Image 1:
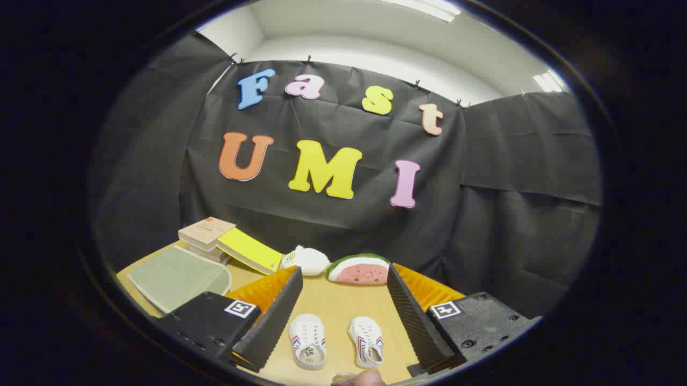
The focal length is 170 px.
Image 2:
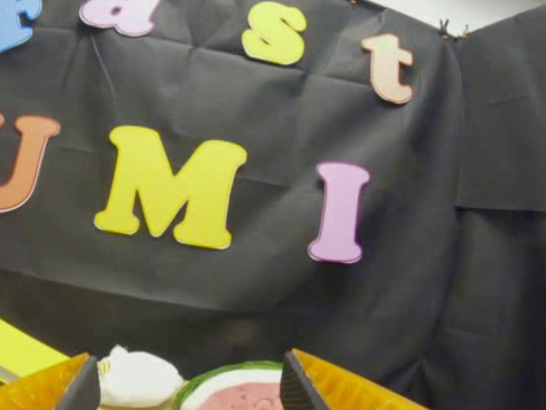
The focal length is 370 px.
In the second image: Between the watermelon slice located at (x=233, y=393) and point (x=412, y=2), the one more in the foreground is the watermelon slice located at (x=233, y=393).
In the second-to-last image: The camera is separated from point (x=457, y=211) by 105.8 centimetres.
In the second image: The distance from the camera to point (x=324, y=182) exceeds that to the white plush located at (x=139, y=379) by 47.0 centimetres.
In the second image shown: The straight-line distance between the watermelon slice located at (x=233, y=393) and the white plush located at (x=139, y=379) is 18.1 centimetres.
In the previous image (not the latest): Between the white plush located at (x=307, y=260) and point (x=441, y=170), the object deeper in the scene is point (x=441, y=170).
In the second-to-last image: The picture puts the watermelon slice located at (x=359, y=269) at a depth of 63.8 centimetres.
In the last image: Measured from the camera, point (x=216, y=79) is 99.9 centimetres away.
